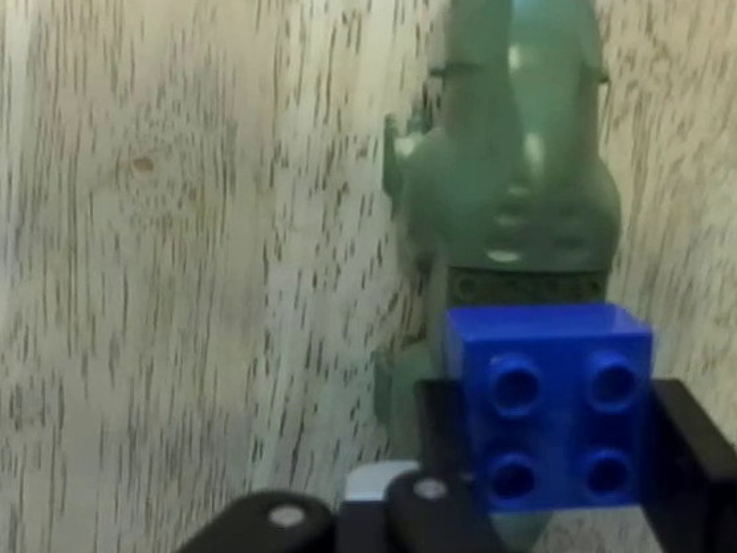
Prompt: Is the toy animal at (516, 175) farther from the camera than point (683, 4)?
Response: No

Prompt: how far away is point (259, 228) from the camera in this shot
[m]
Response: 0.232 meters or so.

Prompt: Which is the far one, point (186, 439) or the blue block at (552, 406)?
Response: Point (186, 439) is further.

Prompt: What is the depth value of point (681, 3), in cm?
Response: About 23.1 centimeters from the camera.

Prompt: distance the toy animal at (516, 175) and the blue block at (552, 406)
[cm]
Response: Approximately 4.4 centimeters.

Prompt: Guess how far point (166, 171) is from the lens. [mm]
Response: Its depth is about 227 millimeters.

